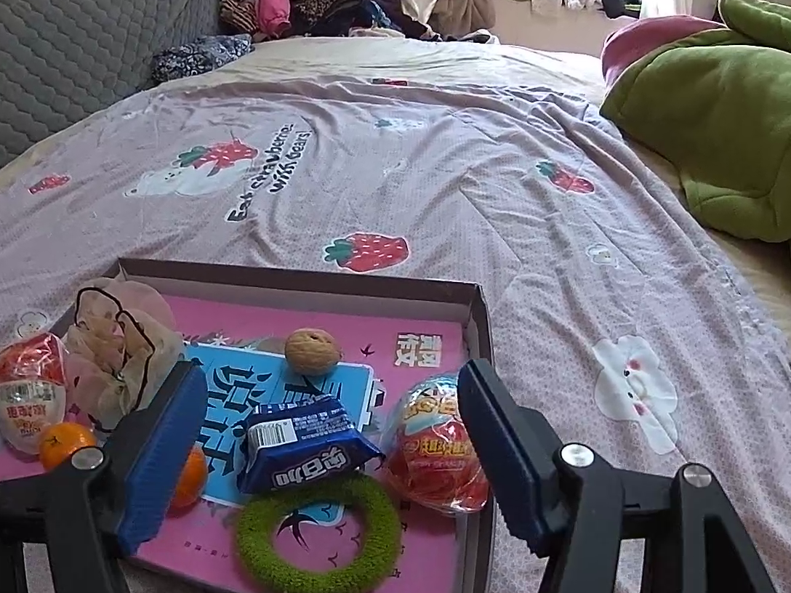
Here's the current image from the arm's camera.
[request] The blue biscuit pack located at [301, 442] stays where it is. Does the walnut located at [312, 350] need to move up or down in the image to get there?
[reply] Down
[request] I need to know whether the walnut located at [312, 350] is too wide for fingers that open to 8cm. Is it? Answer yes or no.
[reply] No
